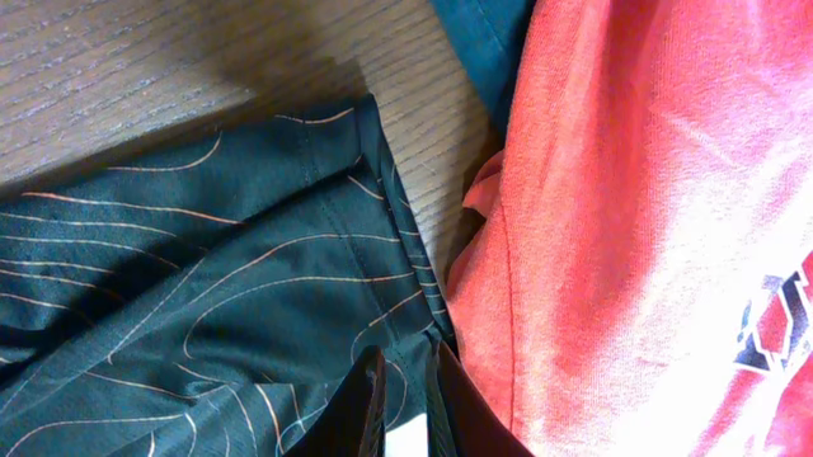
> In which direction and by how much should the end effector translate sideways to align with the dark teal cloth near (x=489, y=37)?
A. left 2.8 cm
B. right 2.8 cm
B. right 2.8 cm
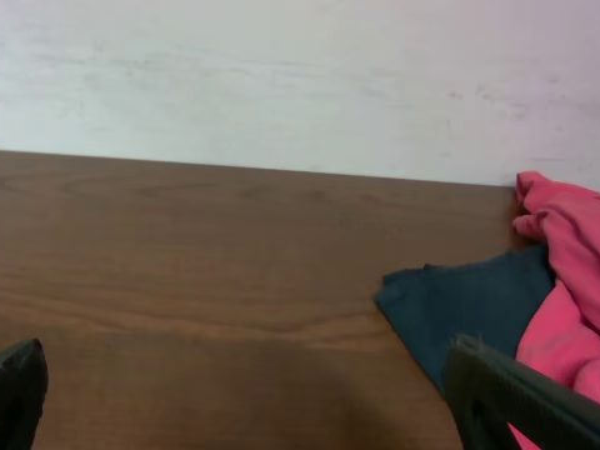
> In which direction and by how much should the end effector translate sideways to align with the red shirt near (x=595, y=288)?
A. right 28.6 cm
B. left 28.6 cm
A. right 28.6 cm
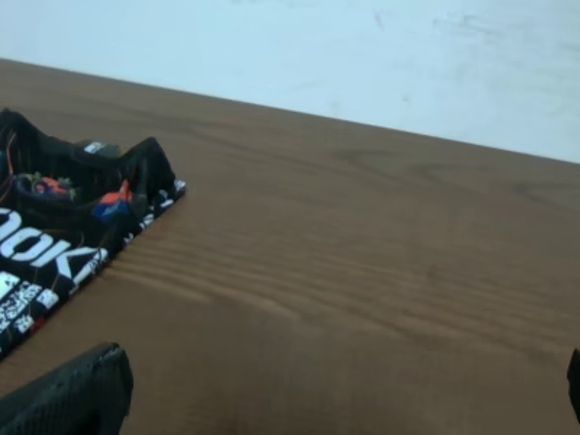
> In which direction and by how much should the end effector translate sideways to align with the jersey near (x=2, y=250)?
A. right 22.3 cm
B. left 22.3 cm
B. left 22.3 cm
